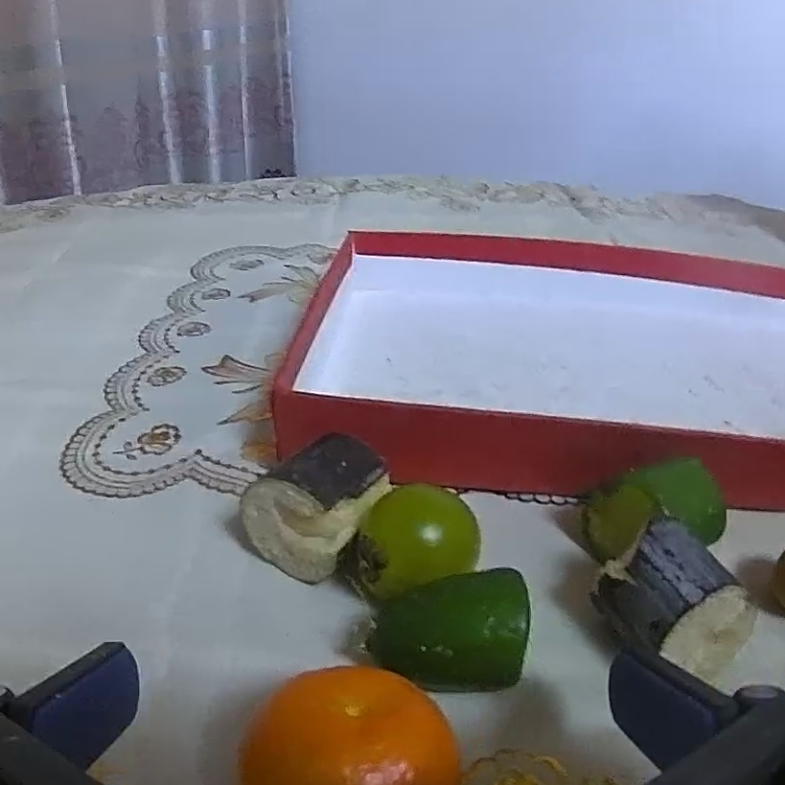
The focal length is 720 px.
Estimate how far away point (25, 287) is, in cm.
41.5
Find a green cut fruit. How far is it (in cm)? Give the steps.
Location: (455, 631)
Edges: (373, 629), (529, 629)
Size in pixels = 529 - 373 = 156 px
Actual size ≈ 3.7 cm
Depth = focal length * actual size / size in pixels = 720 * 3.7 / 156 = 17.1 cm
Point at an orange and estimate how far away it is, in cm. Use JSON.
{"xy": [349, 756], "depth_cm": 12.1}
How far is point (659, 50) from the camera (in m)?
0.91
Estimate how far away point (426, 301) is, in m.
0.37
